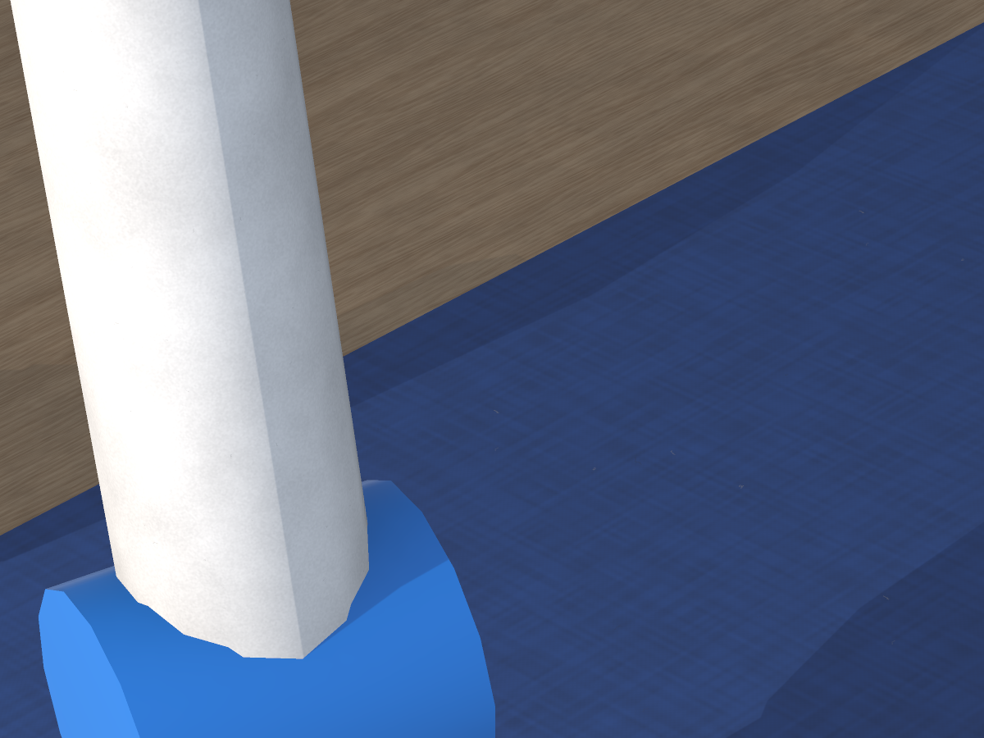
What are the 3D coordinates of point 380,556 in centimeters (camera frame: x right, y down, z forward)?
(-2.9, 4.9, 105.9)

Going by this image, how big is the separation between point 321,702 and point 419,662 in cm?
2.9

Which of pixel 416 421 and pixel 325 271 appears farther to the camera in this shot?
pixel 416 421

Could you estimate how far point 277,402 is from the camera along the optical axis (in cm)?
100.9

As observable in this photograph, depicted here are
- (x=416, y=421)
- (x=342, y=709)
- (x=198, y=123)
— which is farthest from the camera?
(x=416, y=421)

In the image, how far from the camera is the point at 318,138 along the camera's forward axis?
3071mm

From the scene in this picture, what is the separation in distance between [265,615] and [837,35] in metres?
2.154

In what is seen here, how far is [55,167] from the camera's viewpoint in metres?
0.989

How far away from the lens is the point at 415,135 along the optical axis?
3059 millimetres

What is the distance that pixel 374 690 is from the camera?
1.047 metres

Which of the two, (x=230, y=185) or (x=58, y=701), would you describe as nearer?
(x=230, y=185)

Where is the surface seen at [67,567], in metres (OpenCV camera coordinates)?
(-0.146, 0.068, 1.390)

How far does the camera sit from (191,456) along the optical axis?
39.78 inches

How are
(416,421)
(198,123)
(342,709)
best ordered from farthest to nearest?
(416,421), (342,709), (198,123)

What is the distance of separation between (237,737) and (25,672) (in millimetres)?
315

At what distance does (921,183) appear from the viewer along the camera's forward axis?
1.573m

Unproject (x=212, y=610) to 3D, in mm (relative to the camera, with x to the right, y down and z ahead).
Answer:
(-71, 62, 1032)

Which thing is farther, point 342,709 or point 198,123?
point 342,709

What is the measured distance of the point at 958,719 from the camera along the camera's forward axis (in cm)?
126.0

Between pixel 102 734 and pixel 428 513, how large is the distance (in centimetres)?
34.9

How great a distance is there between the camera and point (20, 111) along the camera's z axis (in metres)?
3.163

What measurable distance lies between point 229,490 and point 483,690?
0.095 meters

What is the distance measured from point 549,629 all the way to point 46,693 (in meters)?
0.167
